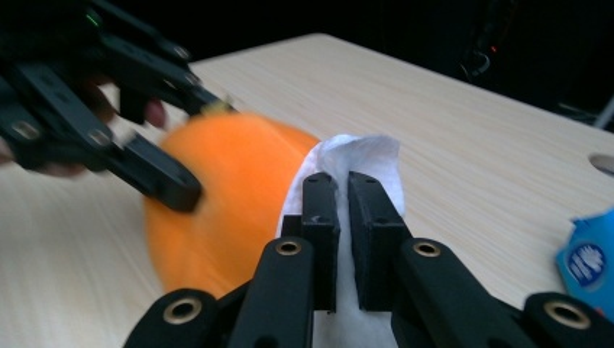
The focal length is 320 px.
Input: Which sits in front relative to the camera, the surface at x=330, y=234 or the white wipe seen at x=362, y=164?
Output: The surface at x=330, y=234.
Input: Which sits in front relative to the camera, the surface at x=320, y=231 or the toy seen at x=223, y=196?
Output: The surface at x=320, y=231.
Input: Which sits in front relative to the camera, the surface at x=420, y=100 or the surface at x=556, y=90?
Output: The surface at x=420, y=100.
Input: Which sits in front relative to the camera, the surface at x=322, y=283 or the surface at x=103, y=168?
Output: The surface at x=322, y=283.
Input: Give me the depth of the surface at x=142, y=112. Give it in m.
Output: Around 0.200 m.
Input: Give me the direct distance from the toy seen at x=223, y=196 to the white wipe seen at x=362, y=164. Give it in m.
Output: Around 0.055 m.
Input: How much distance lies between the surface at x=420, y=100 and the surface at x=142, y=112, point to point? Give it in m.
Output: Around 0.376 m.
